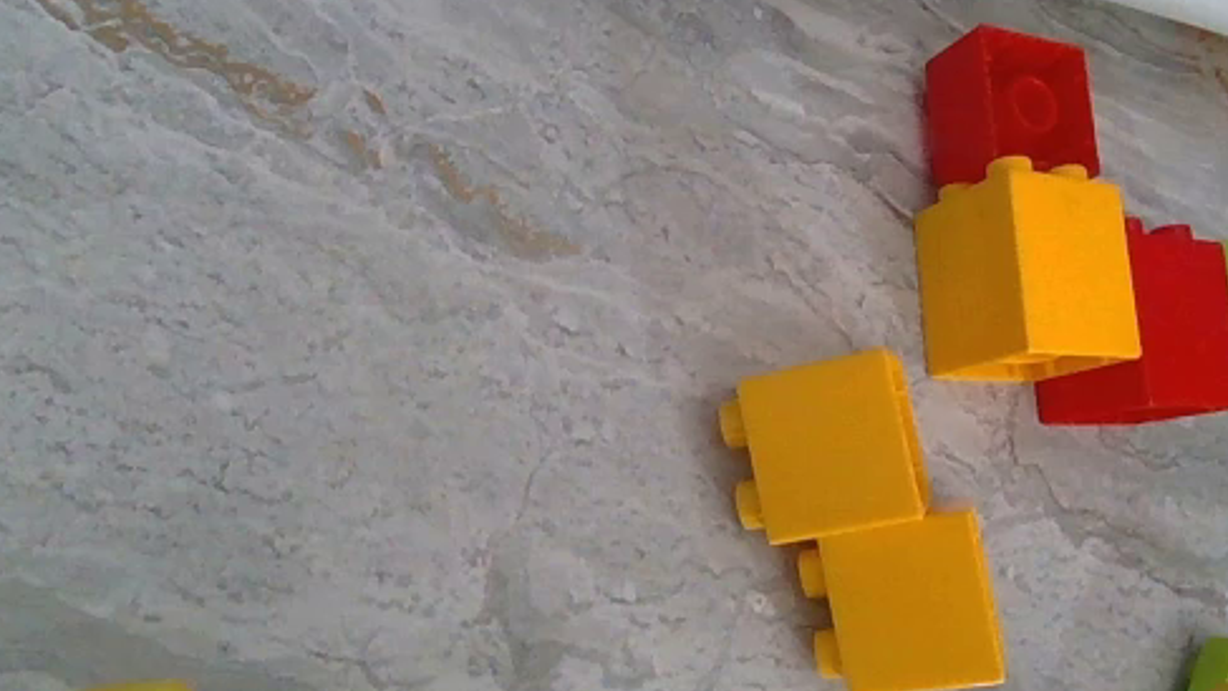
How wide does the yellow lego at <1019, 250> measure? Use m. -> 0.043 meters
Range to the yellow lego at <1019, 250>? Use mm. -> 197 millimeters
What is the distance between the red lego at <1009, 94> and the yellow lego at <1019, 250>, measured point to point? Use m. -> 0.042 meters
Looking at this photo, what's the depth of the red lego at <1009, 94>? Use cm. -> 21.7 centimeters
